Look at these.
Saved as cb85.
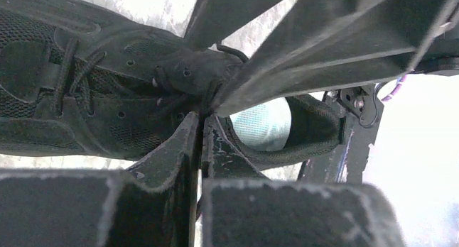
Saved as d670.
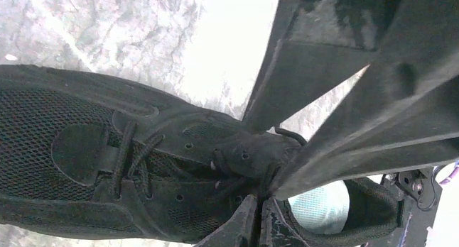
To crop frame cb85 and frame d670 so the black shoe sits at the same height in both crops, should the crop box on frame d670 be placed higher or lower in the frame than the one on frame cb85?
Lower
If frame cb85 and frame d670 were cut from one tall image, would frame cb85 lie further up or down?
Down
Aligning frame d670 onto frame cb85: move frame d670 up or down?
Up
